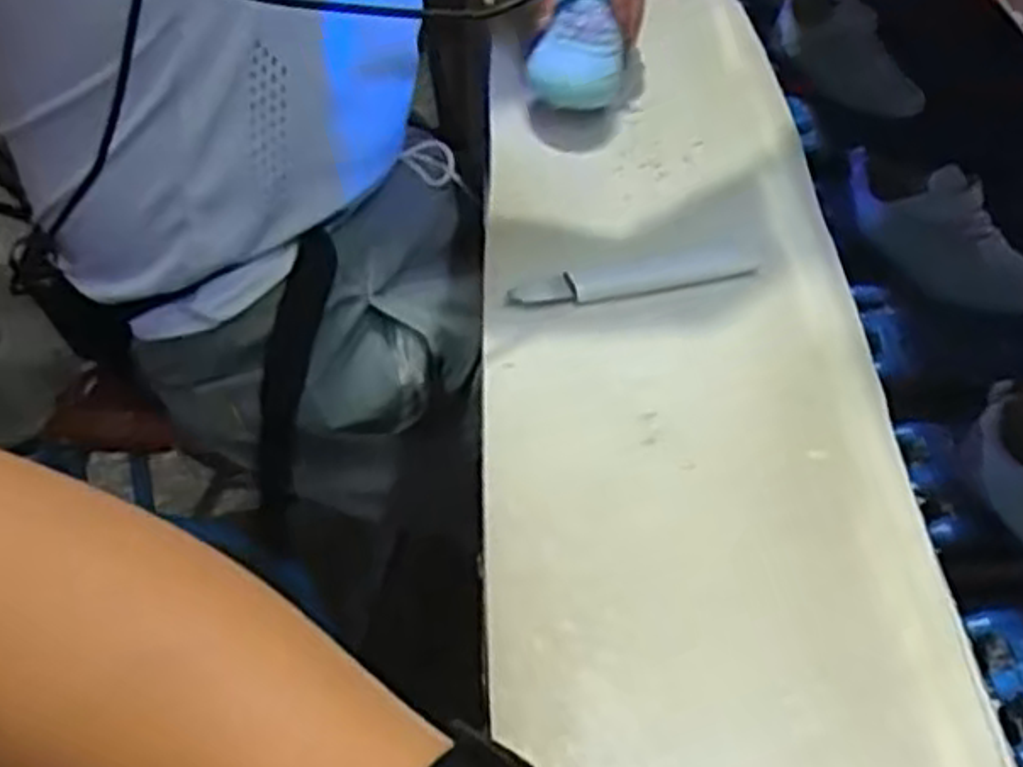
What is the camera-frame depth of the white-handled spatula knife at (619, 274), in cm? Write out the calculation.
Edges: (506, 299), (758, 258)
Actual size across the line of sight: about 17.1 cm
Size in pixels = sqrt((758 - 506)^2 + (299 - 258)^2) = 255 px
Focal length: about 1050 px
Distance = focal length * actual size / size in pixels = 1050 * 17.1 / 255 = 70.4 cm
